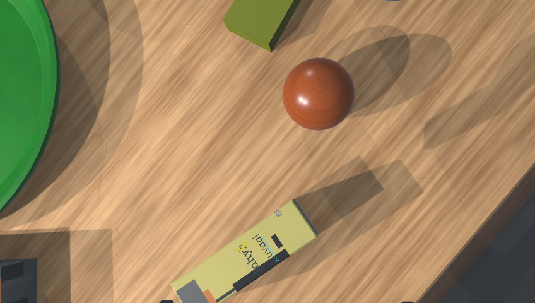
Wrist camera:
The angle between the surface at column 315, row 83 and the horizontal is 8 degrees.
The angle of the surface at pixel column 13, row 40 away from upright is 90 degrees.
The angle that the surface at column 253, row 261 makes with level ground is 0 degrees.
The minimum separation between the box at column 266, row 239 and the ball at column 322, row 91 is 1.6 inches.
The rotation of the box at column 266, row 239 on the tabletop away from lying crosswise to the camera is 34 degrees.
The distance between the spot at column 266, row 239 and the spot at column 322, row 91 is 3.1 inches.
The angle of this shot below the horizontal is 82 degrees.
